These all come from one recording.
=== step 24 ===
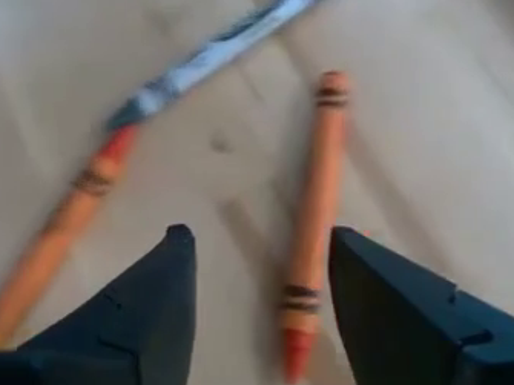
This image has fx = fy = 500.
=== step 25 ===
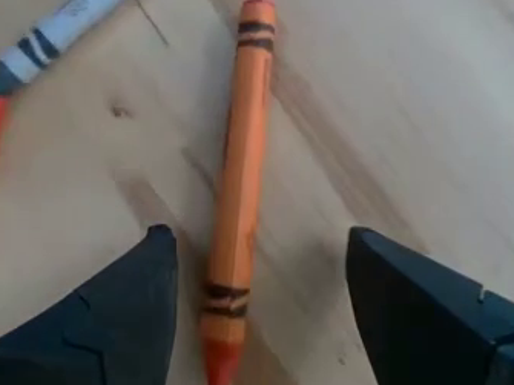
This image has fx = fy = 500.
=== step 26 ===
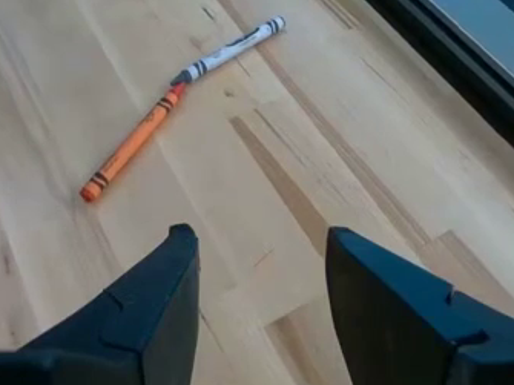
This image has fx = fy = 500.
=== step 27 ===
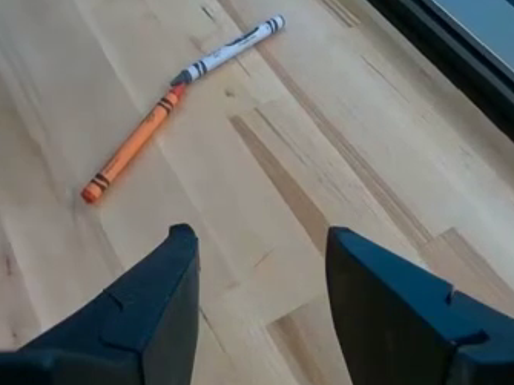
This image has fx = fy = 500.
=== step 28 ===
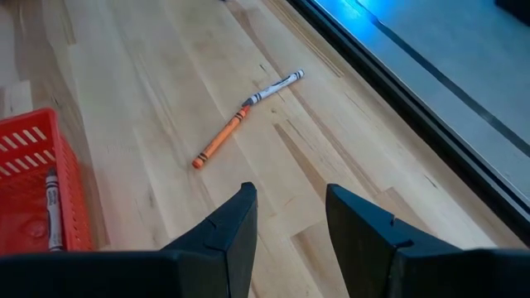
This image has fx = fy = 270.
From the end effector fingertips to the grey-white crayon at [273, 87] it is 22.8 centimetres.
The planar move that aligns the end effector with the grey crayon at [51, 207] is 19.4 centimetres to the left and 6.7 centimetres down.
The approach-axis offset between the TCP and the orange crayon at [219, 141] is 16.1 centimetres.
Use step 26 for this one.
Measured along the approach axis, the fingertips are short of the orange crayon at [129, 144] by 16.4 centimetres.
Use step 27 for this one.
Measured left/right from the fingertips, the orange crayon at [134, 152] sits 6.0 centimetres to the left.
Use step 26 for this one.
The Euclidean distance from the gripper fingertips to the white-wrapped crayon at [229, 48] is 22.8 centimetres.
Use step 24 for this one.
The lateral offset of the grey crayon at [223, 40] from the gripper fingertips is 1.1 centimetres to the left.
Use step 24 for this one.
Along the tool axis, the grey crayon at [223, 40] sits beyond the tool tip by 6.9 centimetres.
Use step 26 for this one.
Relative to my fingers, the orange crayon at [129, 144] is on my left.
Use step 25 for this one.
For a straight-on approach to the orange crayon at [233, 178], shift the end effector 0.8 centimetres to the left and 1.3 centimetres up.
